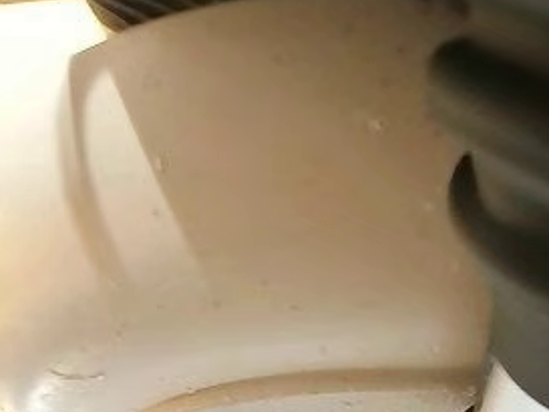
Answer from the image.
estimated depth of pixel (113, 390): 109 millimeters
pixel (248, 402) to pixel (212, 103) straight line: 48 millimeters
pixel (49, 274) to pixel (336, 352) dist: 45 millimeters
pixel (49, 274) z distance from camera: 101 millimeters
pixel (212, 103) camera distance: 87 millimeters
